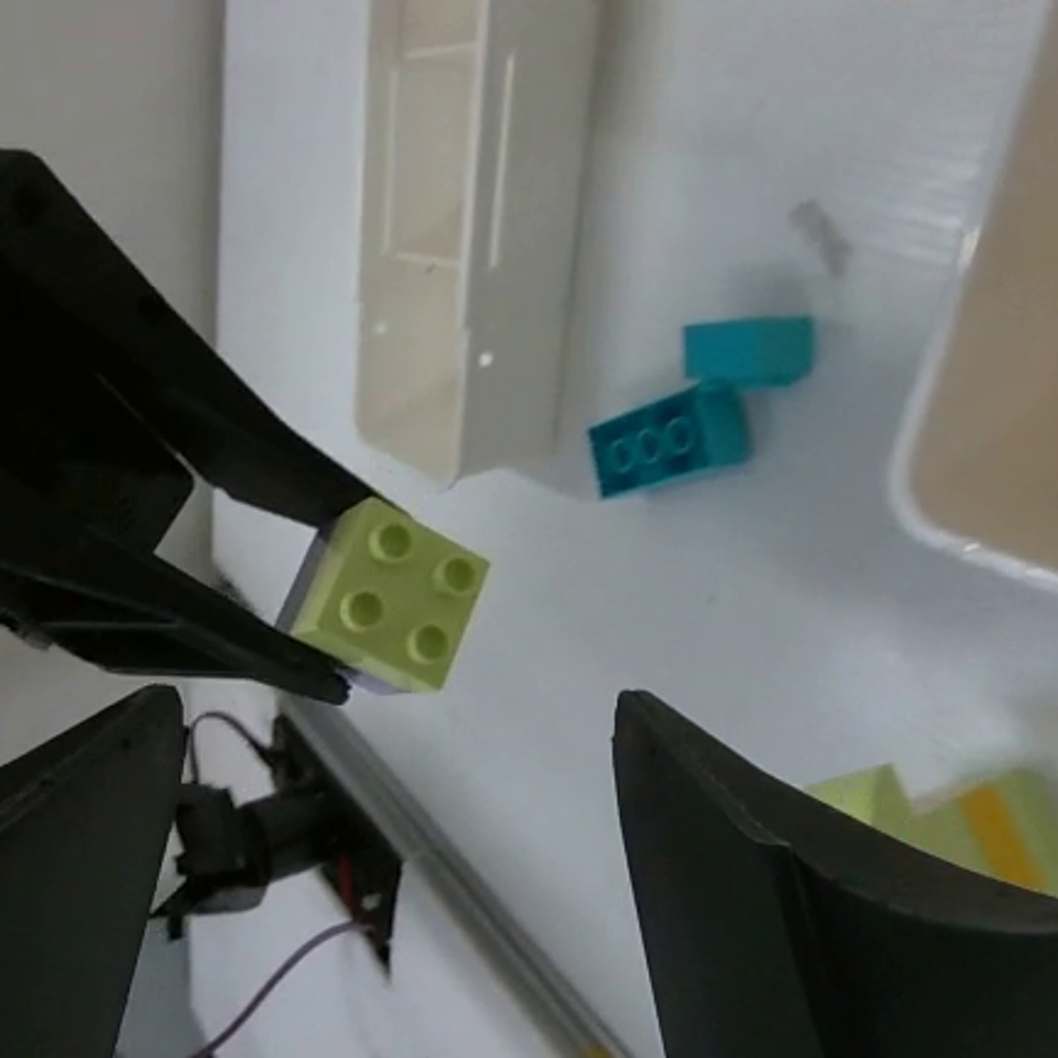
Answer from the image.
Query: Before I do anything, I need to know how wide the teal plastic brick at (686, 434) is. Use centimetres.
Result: Approx. 3.0 centimetres.
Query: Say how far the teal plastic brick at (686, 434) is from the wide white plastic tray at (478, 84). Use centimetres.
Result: Approx. 15.5 centimetres.
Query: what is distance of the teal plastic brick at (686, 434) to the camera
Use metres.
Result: Approx. 0.363 metres.
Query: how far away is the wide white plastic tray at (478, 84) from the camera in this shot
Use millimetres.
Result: Approx. 363 millimetres.
